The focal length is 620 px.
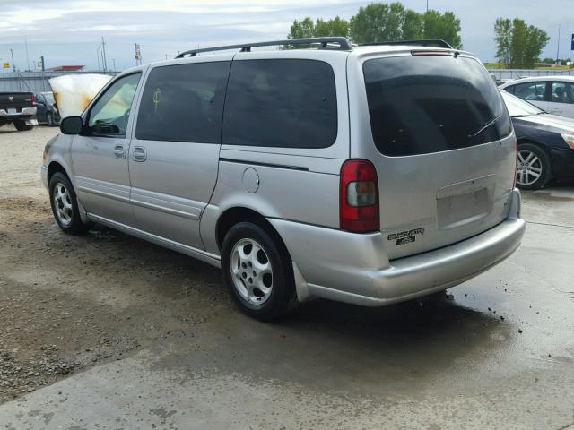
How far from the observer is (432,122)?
3.83 metres

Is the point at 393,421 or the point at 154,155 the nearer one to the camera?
the point at 393,421

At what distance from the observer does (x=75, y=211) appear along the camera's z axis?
255 inches

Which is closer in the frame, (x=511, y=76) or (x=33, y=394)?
(x=33, y=394)

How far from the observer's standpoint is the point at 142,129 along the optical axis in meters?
5.14

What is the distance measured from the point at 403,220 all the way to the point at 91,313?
2384 mm

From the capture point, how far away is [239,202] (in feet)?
13.8

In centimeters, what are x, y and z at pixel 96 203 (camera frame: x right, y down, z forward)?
(-184, -11, 598)

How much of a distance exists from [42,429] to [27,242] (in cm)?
386

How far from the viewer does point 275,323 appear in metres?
4.29

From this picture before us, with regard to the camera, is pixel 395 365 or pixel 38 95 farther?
pixel 38 95

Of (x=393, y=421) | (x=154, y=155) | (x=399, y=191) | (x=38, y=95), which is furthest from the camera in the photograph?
(x=38, y=95)

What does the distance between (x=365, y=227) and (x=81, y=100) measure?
8967 millimetres

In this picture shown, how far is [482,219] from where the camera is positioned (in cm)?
418

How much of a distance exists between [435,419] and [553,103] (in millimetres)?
10249

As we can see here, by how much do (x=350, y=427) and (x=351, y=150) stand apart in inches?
59.5

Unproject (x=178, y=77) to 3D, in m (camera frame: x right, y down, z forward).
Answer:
(-0.86, -1.09, 4.90)

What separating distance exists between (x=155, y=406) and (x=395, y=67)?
7.87 feet

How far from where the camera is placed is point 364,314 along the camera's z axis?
4.47m

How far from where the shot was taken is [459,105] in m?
4.04

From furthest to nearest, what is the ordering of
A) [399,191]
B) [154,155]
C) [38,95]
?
1. [38,95]
2. [154,155]
3. [399,191]

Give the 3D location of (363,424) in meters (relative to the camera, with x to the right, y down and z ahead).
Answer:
(0.38, 1.03, 3.05)

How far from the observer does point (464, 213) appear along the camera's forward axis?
4.02 meters
